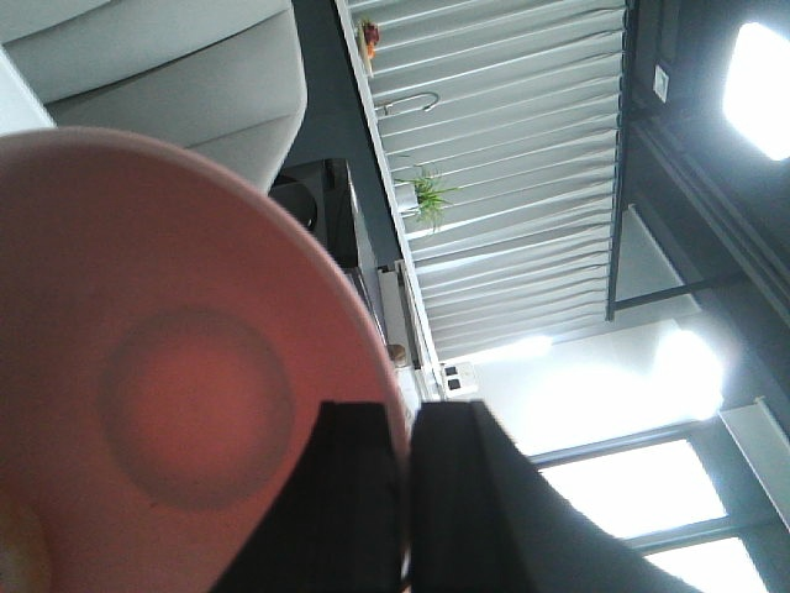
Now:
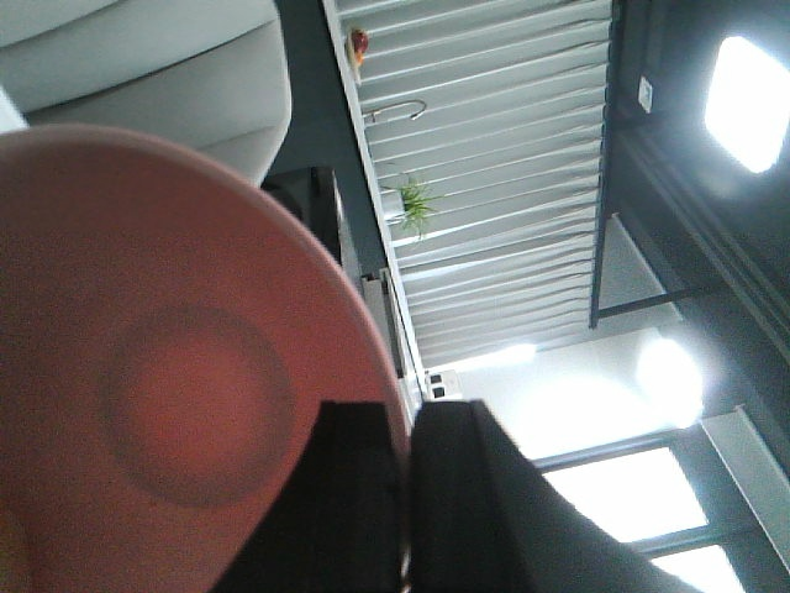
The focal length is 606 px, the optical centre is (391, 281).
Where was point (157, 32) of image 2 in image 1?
[169, 23]
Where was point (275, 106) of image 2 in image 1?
[290, 95]
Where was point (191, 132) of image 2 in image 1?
[205, 124]
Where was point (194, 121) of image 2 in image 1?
[207, 112]
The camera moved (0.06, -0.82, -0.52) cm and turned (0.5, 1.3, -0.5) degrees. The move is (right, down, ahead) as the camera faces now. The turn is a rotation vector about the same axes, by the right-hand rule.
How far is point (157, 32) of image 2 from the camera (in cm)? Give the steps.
Match in image 1: (169, 23)
Lens distortion: small
Corrected for the turn = (169, 23) rotated by (-0.5, -1.3, 0.5) degrees = (156, 25)
Disparity in y = 25 - 32 = -7 px, too small to triangulate
Depth by eye ≈ 91.0 cm
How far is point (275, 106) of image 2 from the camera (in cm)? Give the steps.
Match in image 1: (290, 95)
Lens distortion: small
Corrected for the turn = (290, 95) rotated by (-0.5, -1.3, 0.5) degrees = (278, 99)
Disparity in y = 99 - 106 = -7 px, too small to triangulate
Depth by eye ≈ 105.0 cm
